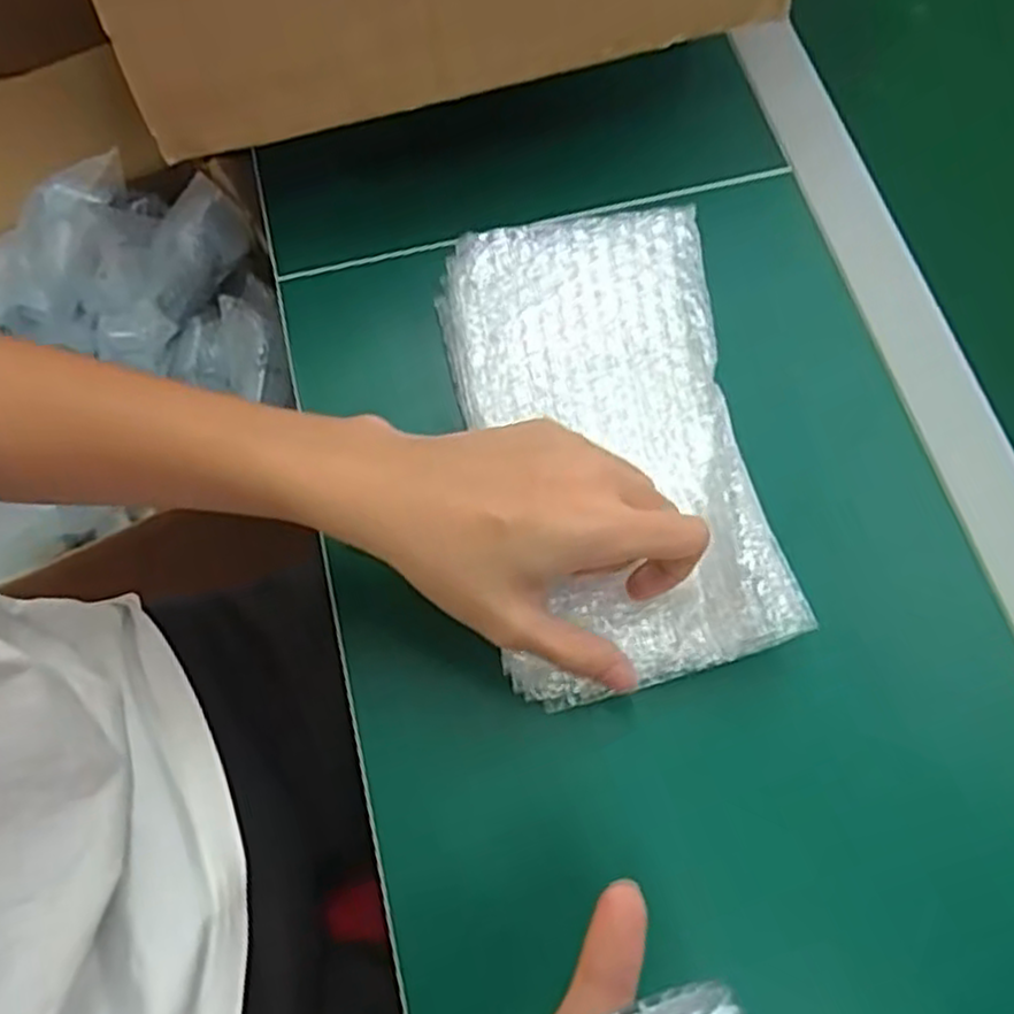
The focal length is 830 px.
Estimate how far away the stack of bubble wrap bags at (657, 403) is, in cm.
38.3
